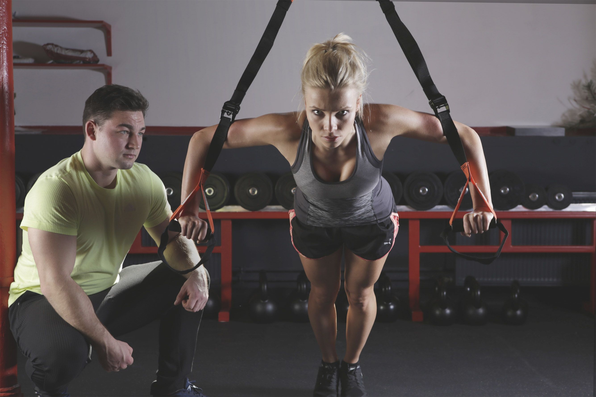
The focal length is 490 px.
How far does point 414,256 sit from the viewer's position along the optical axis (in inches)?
131

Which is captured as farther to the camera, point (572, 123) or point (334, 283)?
point (572, 123)

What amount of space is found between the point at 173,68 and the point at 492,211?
10.6 feet

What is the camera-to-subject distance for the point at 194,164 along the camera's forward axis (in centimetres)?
154

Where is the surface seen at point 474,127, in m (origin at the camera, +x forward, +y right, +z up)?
(4.07, 1.47, 0.59)

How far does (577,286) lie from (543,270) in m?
0.48

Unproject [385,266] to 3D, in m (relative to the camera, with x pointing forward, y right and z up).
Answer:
(3.78, 0.67, -0.52)

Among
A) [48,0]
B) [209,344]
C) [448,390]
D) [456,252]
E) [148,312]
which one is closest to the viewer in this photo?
[456,252]

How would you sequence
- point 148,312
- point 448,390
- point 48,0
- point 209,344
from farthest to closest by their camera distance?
point 48,0, point 209,344, point 448,390, point 148,312

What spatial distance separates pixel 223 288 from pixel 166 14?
225cm

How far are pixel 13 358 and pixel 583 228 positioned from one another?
3.57 m

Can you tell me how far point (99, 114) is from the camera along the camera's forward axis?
63.6 inches

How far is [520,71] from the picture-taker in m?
4.05

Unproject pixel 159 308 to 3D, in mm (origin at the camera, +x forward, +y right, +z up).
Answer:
(1821, -516, -411)

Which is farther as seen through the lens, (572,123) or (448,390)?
(572,123)

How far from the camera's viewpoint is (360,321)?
6.39 ft

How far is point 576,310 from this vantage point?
3590 mm

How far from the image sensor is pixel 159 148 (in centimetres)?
354

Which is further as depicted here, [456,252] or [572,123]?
[572,123]

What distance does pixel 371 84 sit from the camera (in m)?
4.09

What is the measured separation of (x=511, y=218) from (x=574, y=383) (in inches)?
49.7

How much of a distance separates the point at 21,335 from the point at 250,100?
2.81m

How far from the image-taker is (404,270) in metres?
3.81
